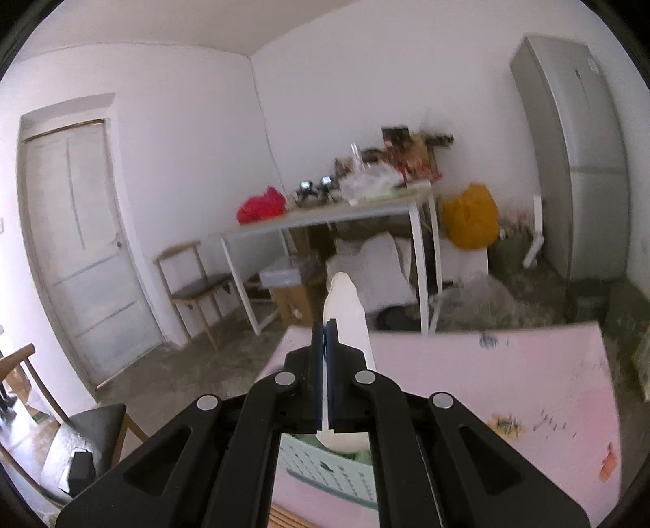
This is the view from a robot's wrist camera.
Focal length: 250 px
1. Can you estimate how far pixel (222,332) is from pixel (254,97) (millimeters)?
Roughly 2465mm.
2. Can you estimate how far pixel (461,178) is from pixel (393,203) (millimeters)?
Roughly 1333mm.
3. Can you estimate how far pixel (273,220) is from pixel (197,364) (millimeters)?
Roughly 1056mm.
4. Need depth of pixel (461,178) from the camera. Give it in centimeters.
Somewhere near 174.7cm.
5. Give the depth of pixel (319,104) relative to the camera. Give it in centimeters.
About 202.3cm from the camera.
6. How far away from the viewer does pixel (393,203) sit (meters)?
About 0.889m from the camera.
